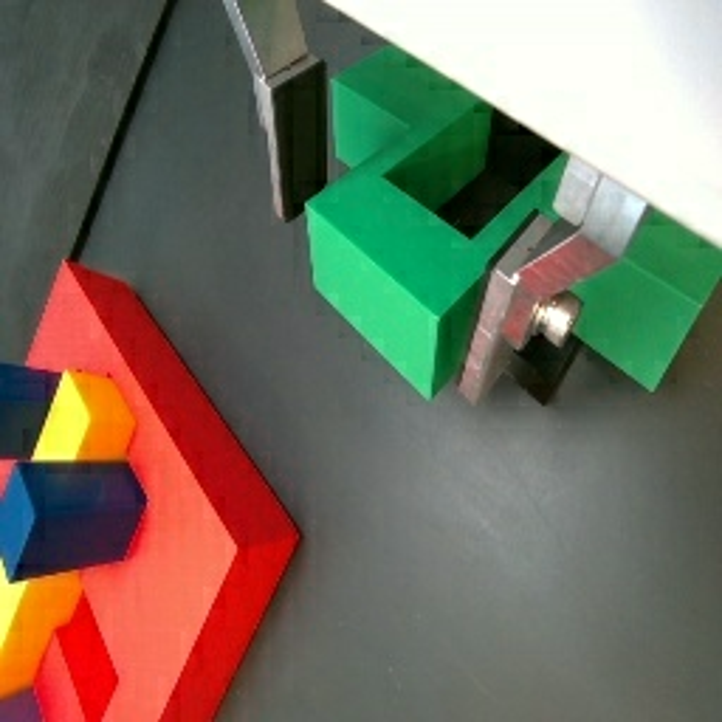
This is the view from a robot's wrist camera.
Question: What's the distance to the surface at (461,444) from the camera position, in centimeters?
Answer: 21.4cm, roughly.

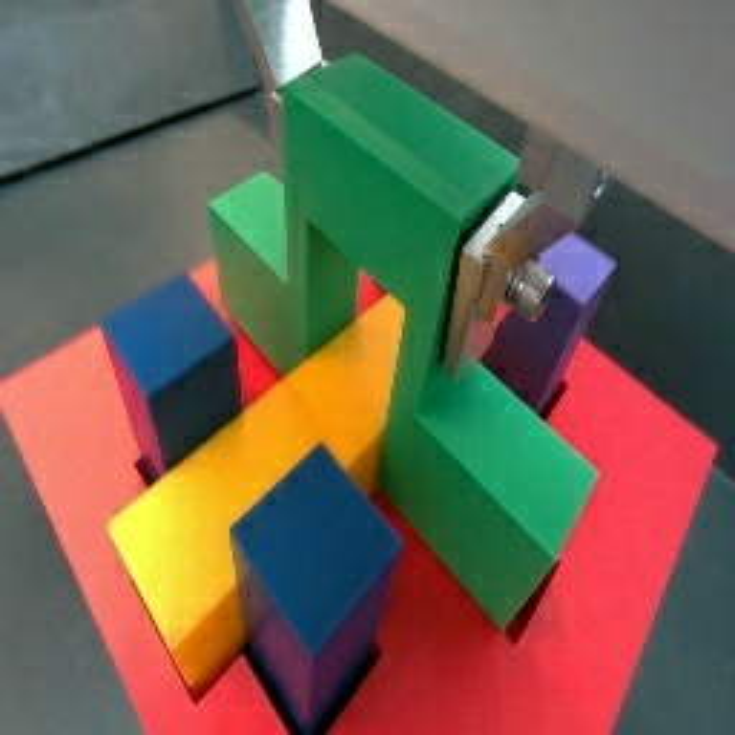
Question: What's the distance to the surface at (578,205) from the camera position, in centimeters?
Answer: 8.8cm, roughly.

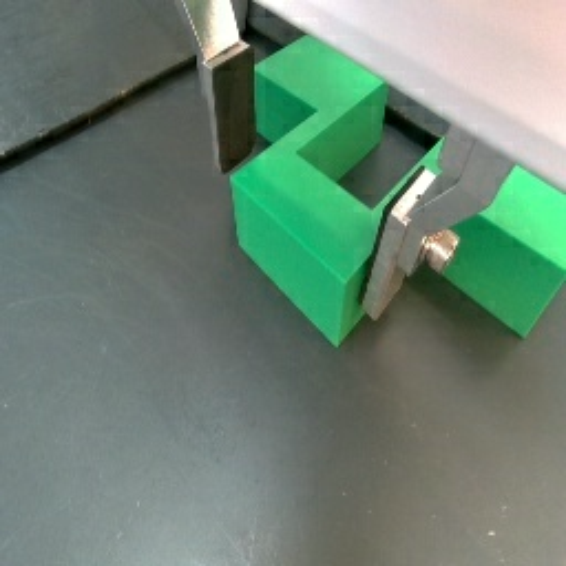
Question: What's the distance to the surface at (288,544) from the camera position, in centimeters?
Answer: 10.4cm, roughly.

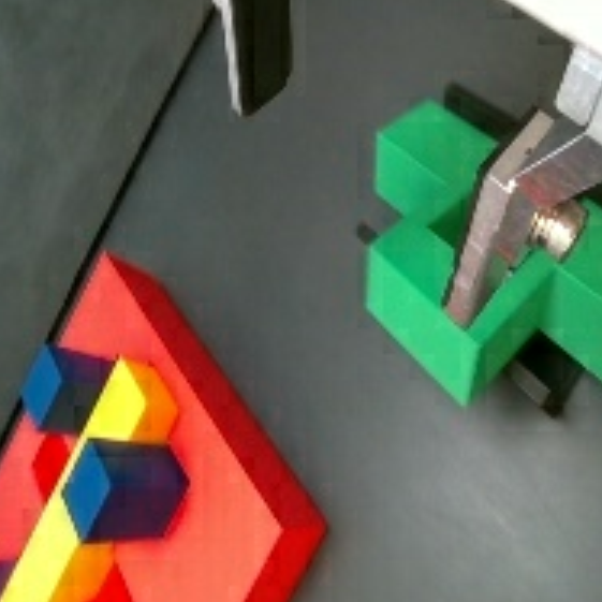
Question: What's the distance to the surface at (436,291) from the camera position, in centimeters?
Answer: 21.0cm, roughly.

